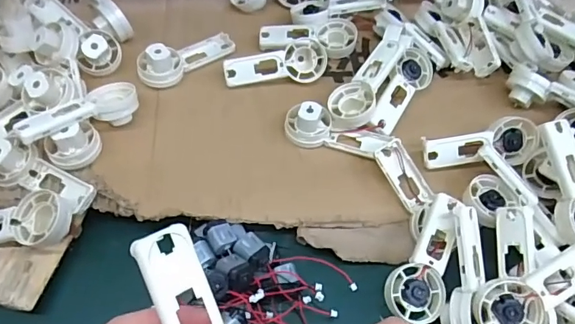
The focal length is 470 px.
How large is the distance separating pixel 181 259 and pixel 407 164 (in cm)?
22.7

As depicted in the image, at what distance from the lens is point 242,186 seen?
36.8 centimetres

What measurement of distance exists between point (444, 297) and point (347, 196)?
0.10m

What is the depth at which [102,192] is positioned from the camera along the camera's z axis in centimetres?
35.6

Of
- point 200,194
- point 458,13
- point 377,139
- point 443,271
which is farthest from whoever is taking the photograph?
point 458,13

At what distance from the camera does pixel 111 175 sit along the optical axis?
36.3 cm

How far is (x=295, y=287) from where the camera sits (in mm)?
329

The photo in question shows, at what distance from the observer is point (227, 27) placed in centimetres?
47.2

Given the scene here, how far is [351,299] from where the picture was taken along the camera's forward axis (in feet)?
1.12

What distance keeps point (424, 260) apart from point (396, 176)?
74 mm

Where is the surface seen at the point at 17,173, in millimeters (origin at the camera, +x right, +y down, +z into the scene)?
(-204, 9, 352)

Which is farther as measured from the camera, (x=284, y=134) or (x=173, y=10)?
(x=173, y=10)

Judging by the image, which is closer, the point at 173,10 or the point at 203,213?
the point at 203,213

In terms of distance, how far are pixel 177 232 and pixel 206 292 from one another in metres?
0.03

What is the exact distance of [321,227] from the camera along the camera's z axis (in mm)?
360

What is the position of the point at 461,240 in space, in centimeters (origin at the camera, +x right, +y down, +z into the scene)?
(11.8, 5.3, 31.5)

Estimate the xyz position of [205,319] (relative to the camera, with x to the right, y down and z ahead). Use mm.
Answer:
(-35, 68, 200)

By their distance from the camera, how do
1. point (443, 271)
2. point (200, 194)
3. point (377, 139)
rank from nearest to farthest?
1. point (443, 271)
2. point (200, 194)
3. point (377, 139)

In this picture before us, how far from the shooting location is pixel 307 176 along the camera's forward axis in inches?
15.00

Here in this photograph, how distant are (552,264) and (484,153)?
96 mm

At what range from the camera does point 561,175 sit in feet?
1.09

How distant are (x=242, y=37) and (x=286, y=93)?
8.3 cm
